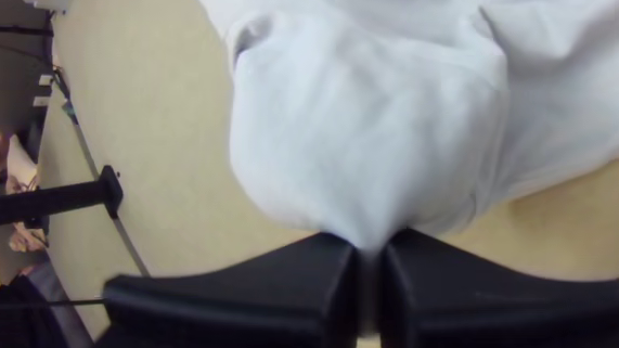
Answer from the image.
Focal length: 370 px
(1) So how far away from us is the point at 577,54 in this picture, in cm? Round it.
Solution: 15 cm.
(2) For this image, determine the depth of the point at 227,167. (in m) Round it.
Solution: 0.29 m.
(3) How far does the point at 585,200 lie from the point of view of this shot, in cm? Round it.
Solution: 16 cm.
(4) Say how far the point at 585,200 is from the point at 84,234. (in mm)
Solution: 599 mm.
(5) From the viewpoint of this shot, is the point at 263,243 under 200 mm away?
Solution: No.
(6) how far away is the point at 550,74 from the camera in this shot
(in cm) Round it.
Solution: 15 cm.
